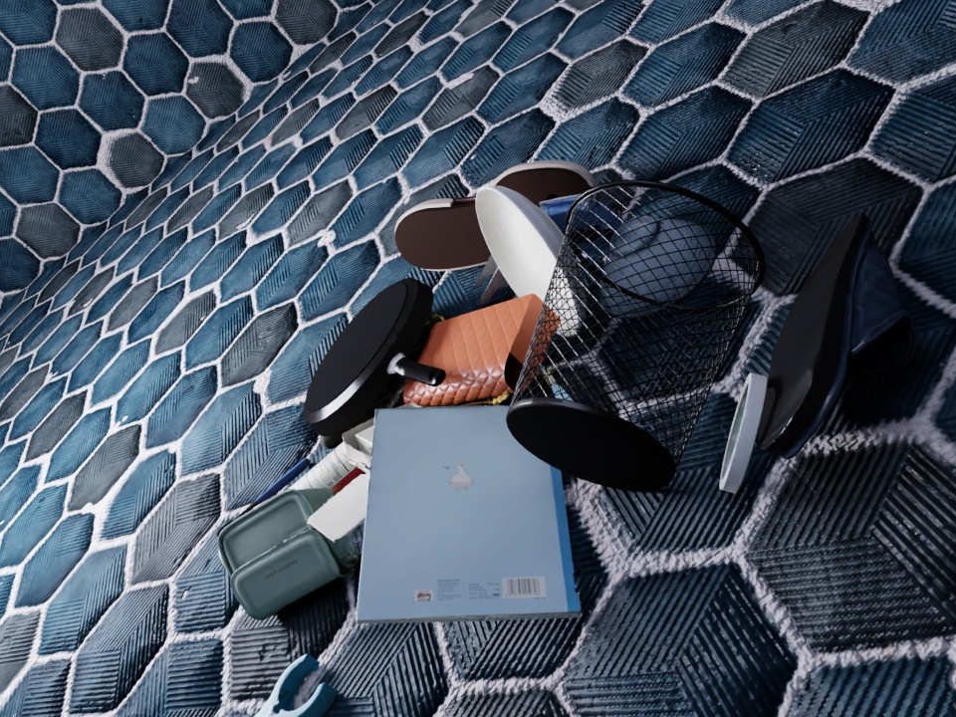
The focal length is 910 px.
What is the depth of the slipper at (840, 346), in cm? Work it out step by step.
Edges: (890, 266), (757, 447)
Real size across the view ≈ 17.4 cm
Apparent size = √((890 - 757)² + (447 - 266)²) = 225 px
Distance = focal length × real size / apparent size = 910 × 17.4 / 225 = 70.4 cm
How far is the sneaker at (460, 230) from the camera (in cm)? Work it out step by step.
Edges: (400, 253), (593, 178)
Real size across the view ≈ 26.6 cm
Apparent size = √((593 - 400)² + (253 - 178)²) = 207 px
Distance = focal length × real size / apparent size = 910 × 26.6 / 207 = 116.9 cm
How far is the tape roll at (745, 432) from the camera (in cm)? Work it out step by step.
Edges: (758, 373), (728, 492)
Real size across the view ≈ 9.4 cm
Apparent size = √((758 - 728)² + (492 - 373)²) = 123 px
Distance = focal length × real size / apparent size = 910 × 9.4 / 123 = 69.5 cm
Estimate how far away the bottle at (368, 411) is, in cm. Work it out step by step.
Edges: (320, 441), (401, 393)
Real size across the view ≈ 11.4 cm
Apparent size = √((401 - 320)² + (441 - 393)²) = 94 px
Distance = focal length × real size / apparent size = 910 × 11.4 / 94 = 110.4 cm
